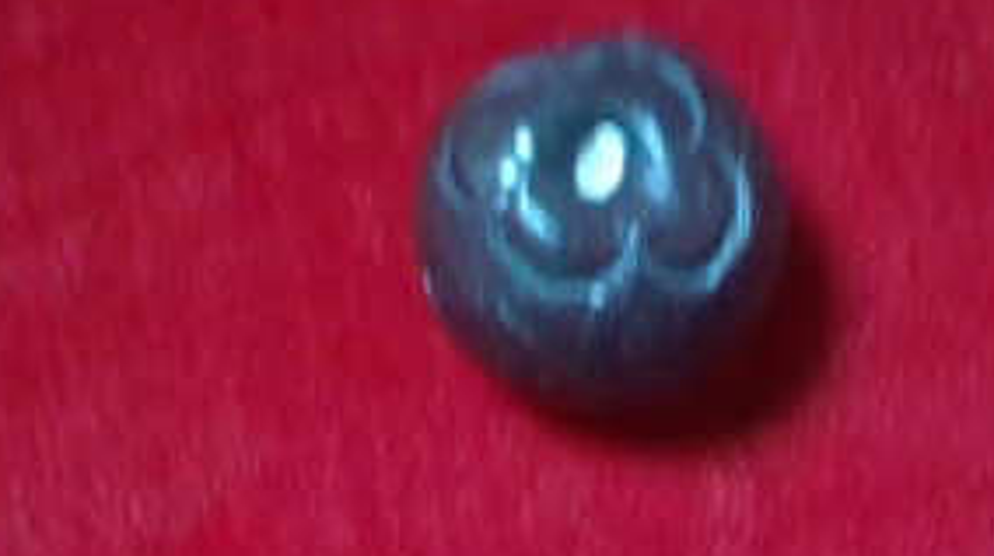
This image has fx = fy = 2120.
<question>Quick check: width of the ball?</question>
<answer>5.6 centimeters</answer>
